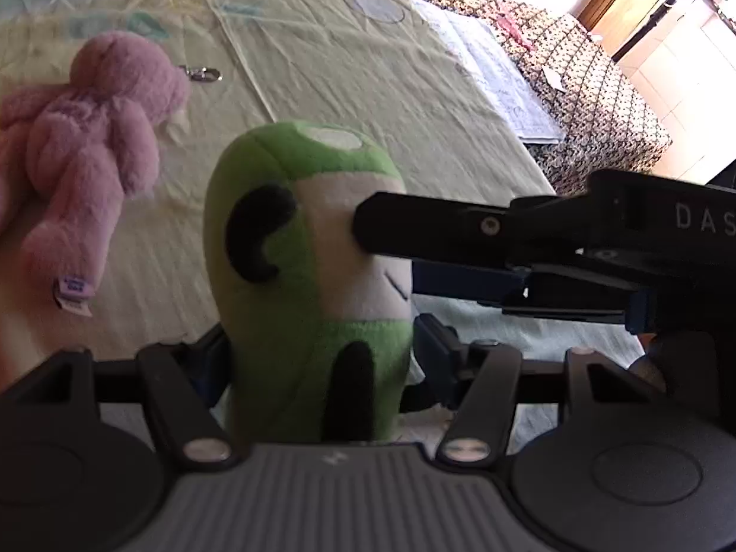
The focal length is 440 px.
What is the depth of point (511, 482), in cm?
5.1
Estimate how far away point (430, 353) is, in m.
0.119
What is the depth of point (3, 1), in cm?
26.5
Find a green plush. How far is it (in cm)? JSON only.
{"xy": [313, 313], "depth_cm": 11.1}
